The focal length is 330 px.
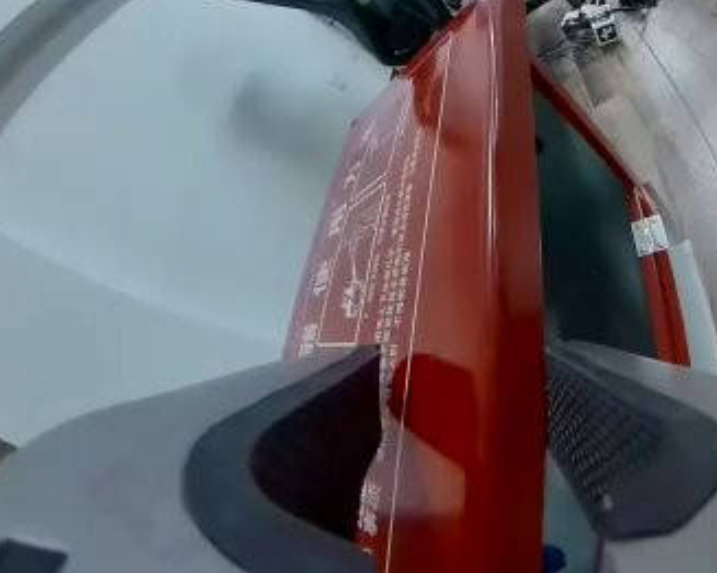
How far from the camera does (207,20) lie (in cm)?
114.2

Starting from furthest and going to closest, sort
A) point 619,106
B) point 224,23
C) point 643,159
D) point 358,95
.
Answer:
point 358,95 → point 224,23 → point 619,106 → point 643,159

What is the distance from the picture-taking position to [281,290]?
118.7 cm

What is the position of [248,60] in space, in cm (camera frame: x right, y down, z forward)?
(-52.9, -91.6, 123.2)

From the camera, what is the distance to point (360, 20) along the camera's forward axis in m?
0.764

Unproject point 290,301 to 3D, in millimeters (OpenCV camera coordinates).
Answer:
(-231, 55, 1196)

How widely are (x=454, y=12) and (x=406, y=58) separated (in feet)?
0.904

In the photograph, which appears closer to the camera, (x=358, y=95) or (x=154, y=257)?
(x=154, y=257)

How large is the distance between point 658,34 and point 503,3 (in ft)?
2.800

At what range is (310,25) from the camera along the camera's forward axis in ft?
4.717

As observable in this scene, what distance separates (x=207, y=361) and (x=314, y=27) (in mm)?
1633

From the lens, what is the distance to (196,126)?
109.8cm

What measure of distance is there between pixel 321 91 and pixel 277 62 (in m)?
0.243

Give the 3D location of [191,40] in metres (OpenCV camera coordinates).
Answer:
(-0.746, -0.914, 1.104)

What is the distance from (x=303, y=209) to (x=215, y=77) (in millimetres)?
636

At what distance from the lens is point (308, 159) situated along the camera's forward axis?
1323mm

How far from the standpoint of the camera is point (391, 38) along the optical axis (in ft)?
2.657

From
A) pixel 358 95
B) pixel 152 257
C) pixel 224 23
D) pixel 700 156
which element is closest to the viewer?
pixel 700 156

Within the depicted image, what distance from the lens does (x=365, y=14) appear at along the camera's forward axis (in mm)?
776

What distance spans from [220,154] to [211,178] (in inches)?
3.97

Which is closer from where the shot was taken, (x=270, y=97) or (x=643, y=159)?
(x=643, y=159)

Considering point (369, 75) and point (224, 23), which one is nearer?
point (224, 23)

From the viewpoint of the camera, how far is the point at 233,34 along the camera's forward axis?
120.3 centimetres
